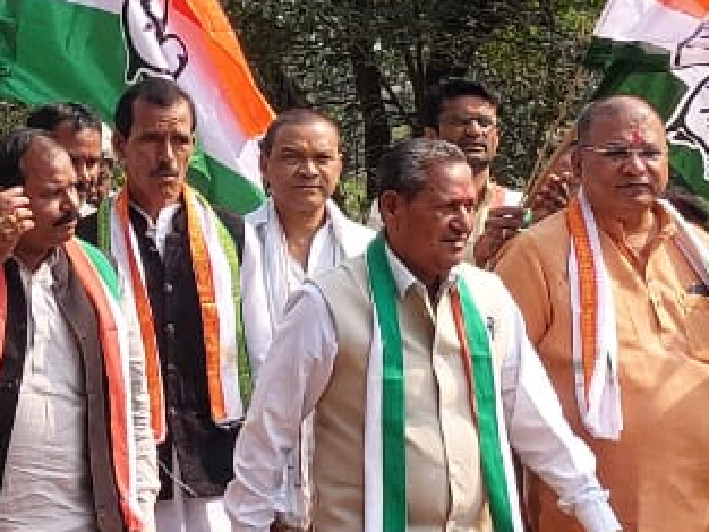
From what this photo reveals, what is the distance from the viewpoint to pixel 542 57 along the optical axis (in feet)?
41.6

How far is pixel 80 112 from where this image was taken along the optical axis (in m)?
5.12

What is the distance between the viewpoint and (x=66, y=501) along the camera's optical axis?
184 inches

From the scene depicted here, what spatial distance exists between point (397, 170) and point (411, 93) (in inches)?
344

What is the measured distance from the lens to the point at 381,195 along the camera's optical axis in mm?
4679

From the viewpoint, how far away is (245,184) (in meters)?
5.81

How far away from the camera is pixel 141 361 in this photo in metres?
4.83

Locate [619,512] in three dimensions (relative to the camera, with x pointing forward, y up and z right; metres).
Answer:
(5.03, -0.58, 0.61)

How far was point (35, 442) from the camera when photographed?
4.64 metres

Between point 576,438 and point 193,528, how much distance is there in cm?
104

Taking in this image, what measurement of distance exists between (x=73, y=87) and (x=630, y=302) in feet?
5.71

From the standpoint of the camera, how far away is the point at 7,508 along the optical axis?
4.63 m

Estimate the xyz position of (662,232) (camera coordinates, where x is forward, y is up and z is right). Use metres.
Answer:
(5.20, 0.08, 0.74)

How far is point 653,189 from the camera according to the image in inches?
197

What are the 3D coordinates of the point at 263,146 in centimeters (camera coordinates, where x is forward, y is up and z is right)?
(714, 41, -31)
